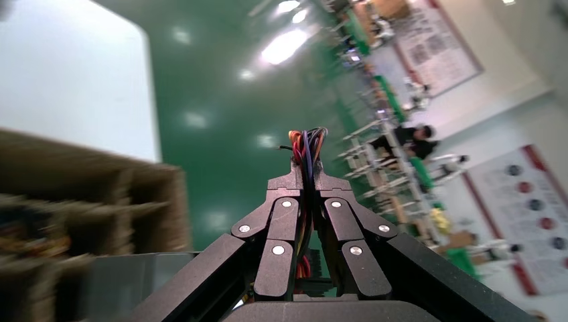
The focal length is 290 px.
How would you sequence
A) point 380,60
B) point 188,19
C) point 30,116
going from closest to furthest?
point 30,116 → point 188,19 → point 380,60

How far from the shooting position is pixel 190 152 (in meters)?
2.10

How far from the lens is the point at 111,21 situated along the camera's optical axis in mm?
1014

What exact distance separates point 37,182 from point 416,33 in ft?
19.71

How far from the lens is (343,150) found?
4.46 metres

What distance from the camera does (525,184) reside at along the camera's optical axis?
4.26 metres

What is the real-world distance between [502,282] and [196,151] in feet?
15.98

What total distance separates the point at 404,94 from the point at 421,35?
42.51 inches

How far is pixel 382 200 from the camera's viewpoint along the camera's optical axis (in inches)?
161.22

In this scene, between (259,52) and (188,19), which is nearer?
(188,19)

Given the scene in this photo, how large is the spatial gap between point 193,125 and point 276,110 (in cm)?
133.8

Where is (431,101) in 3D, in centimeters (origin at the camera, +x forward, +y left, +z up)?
(502.6, -252.1, 108.3)

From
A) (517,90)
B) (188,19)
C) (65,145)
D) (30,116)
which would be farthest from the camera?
(517,90)

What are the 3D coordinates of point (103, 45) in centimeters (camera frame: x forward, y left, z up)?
(93.9, 59.2, 38.6)

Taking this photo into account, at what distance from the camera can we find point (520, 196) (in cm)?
428.1

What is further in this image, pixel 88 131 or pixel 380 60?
pixel 380 60

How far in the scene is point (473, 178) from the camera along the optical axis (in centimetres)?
459.5

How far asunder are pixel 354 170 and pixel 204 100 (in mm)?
2632

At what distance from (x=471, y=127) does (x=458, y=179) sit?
0.85m

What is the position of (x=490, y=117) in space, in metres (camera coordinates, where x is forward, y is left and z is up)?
(4.495, -3.179, 0.733)

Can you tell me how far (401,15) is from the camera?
5409mm

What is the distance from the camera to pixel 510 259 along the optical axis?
4.31 meters

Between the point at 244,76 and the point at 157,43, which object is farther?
the point at 244,76
